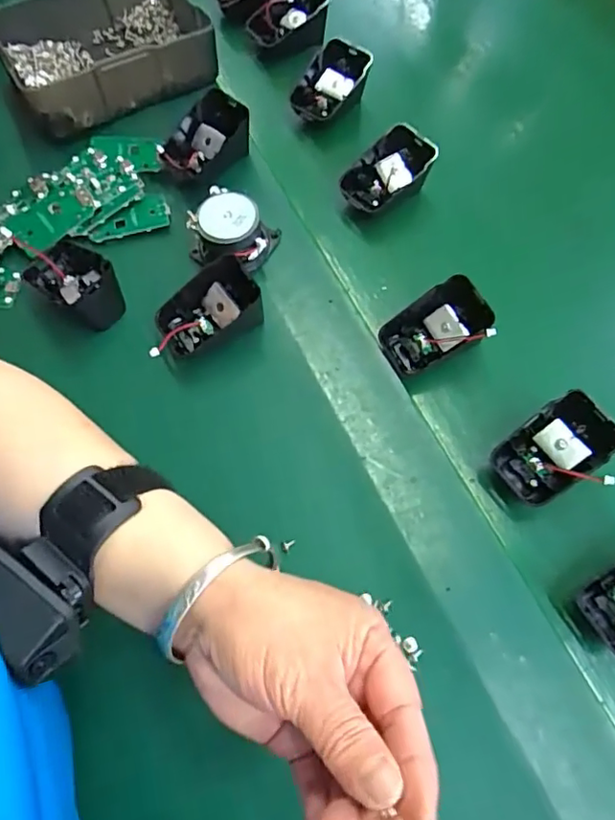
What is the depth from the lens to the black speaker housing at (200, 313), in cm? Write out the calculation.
Edges: (149, 353), (261, 297)
Actual span parallel to the image plane ≈ 8.3 cm
Apparent span = √((261 - 149)² + (353 - 297)²) = 125 px
Focal length ≈ 560 px
Depth = focal length × actual span / apparent span = 560 × 8.3 / 125 = 37.2 cm
